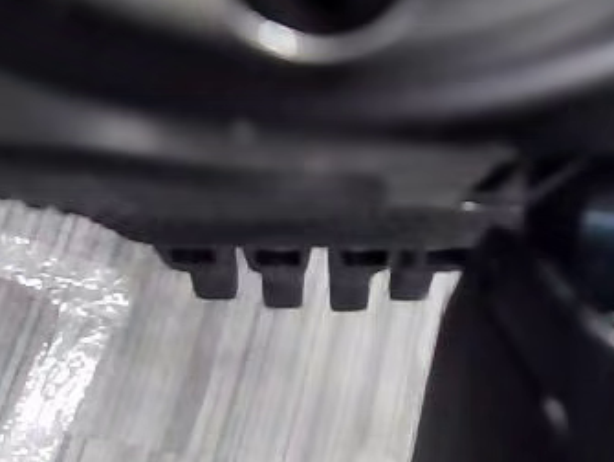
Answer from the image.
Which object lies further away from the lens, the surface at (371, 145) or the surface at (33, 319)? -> surface at (33, 319)
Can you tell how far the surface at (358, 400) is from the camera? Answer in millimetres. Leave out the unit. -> 787
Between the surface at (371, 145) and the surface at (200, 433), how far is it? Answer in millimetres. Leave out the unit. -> 674
